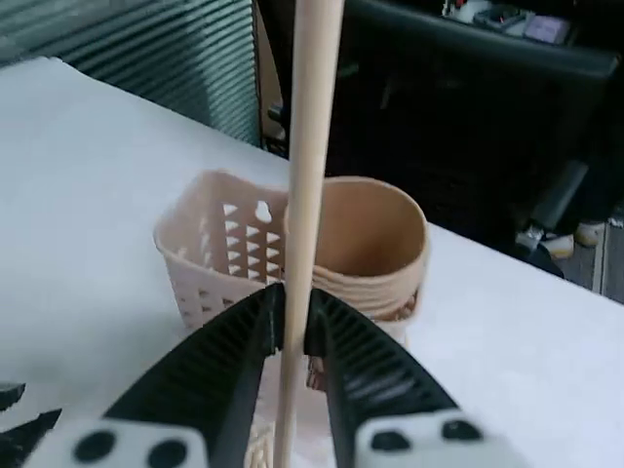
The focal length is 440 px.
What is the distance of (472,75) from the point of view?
462 mm

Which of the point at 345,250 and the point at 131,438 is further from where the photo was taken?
the point at 345,250

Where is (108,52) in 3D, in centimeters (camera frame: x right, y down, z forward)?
(-37.4, -32.1, 77.7)

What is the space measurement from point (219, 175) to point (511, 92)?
33.4 cm

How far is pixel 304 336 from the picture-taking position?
0.427 ft

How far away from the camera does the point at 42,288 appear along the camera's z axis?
1.249 feet

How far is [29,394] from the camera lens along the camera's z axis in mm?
322

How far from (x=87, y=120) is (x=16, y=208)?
0.493 feet

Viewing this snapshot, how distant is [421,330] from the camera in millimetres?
386

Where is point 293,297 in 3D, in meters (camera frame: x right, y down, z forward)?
(-0.008, 0.018, 0.125)

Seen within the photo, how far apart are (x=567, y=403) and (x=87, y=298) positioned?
40.7 cm

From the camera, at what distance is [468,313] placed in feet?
1.318

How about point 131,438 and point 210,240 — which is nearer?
point 131,438

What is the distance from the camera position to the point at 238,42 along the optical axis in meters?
1.044

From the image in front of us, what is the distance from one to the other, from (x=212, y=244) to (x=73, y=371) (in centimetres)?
15.8

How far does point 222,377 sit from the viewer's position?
9.2 cm

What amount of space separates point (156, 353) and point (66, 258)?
134 mm

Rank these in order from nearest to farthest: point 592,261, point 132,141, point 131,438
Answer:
point 131,438 → point 132,141 → point 592,261

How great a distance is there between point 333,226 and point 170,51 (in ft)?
2.591

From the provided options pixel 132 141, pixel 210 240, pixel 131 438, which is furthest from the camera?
pixel 132 141

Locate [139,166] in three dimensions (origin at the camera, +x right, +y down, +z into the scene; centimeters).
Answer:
(-20.2, -7.6, 49.2)

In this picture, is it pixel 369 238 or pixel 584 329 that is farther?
pixel 584 329

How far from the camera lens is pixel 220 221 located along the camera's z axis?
11.51 inches
